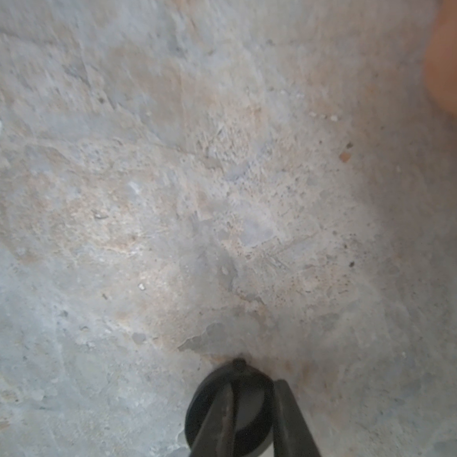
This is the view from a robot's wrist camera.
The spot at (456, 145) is 0.000 meters above the floor.
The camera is 0.093 meters above the floor.
